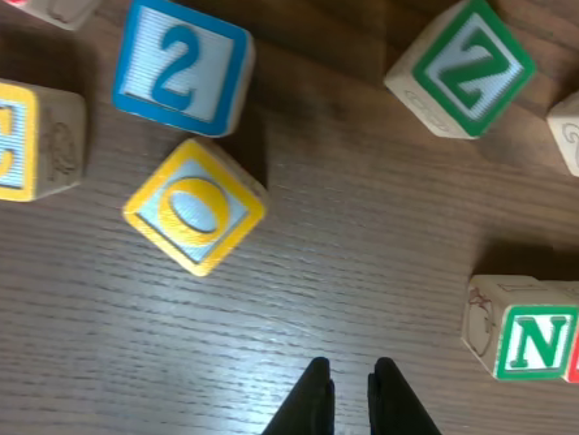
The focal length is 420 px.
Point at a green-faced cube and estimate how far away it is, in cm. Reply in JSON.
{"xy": [519, 315], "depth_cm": 14.8}
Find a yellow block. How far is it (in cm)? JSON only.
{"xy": [198, 177], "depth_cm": 11.8}
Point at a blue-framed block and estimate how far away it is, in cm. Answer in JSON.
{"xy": [207, 69], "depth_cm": 11.1}
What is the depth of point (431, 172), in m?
0.161
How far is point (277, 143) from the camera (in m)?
0.148
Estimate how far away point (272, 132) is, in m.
0.147
